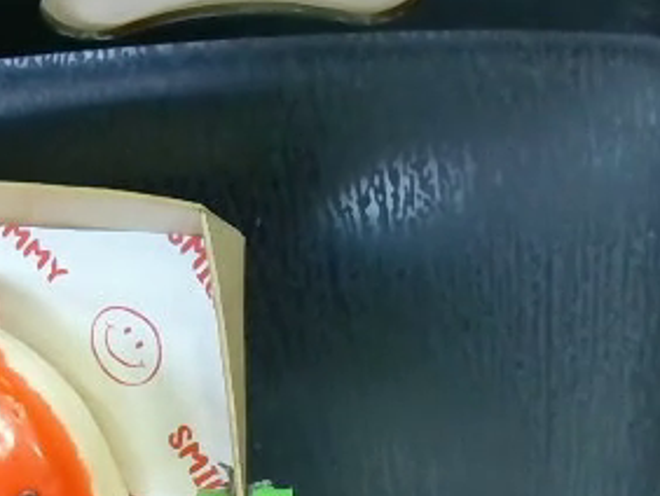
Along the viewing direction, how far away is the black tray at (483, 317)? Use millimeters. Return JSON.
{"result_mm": 223}
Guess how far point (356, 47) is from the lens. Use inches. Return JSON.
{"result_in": 7.9}
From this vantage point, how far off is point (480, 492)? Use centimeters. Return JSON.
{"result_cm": 23.9}
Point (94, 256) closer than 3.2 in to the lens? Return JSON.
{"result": false}
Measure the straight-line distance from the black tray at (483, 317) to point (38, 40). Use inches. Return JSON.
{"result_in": 5.2}
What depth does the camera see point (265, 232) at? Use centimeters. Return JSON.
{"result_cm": 21.1}
